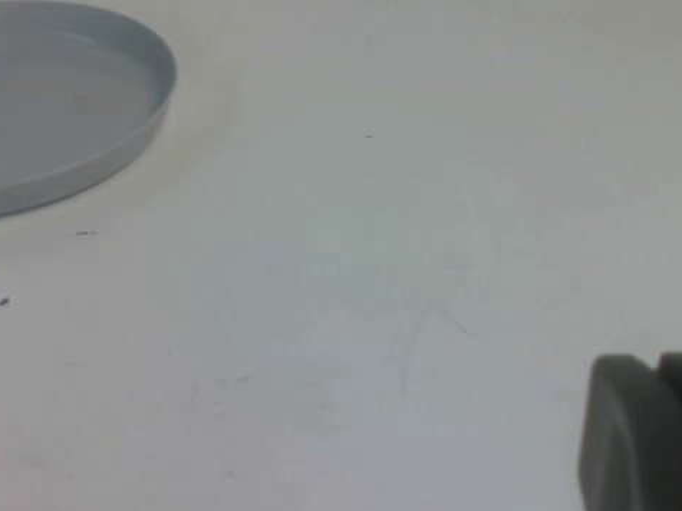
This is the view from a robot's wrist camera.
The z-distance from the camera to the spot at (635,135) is 44.7 cm.
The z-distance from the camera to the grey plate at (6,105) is 44.3 cm.
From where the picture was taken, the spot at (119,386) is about 31.2 cm away.
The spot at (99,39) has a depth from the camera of 48.9 cm.
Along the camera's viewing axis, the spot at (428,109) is 45.9 cm out.
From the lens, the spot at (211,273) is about 35.8 cm away.
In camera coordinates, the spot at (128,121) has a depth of 43.6 cm.
